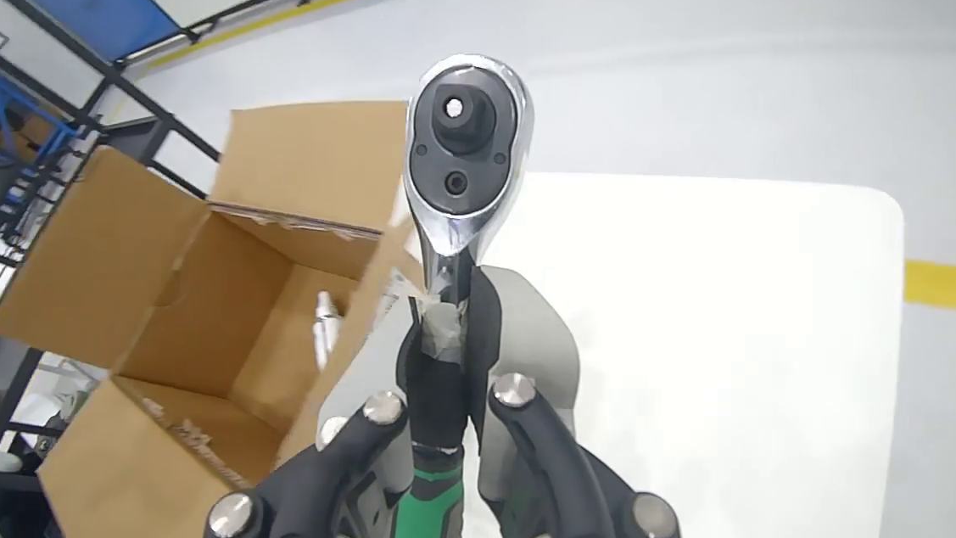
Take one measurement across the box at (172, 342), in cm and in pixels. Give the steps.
True size ≈ 46.7 cm
Edges: (59, 523), (324, 103)
Size in pixels = √((324 − 59)² + (523 − 103)²) = 497 px
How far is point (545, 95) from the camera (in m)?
1.434
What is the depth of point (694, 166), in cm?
111.2
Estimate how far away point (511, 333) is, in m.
0.099
